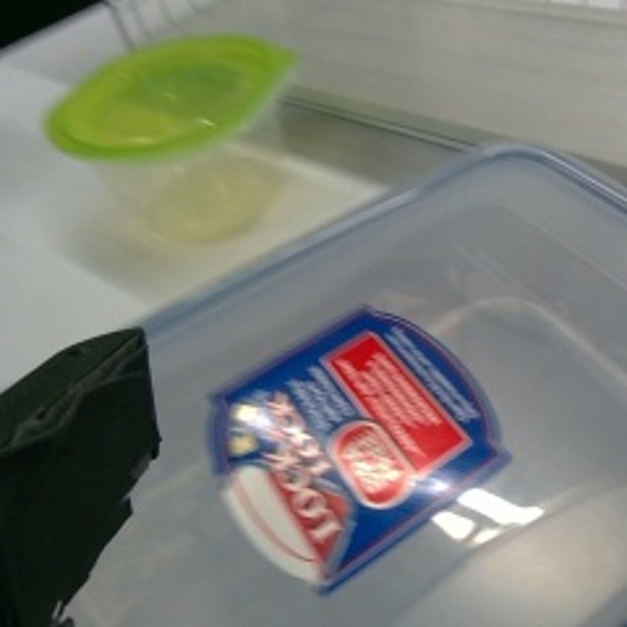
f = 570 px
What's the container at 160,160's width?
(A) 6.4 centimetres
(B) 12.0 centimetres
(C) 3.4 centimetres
B
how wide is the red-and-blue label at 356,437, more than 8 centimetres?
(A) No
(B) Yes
A
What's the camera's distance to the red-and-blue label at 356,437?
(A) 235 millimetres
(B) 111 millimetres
B
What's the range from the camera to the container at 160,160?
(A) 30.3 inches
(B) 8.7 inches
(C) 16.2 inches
B
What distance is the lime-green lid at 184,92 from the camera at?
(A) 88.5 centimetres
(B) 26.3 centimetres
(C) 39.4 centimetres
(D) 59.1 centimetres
B
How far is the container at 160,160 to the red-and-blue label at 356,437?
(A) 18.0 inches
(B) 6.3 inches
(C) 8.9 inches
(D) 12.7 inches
B
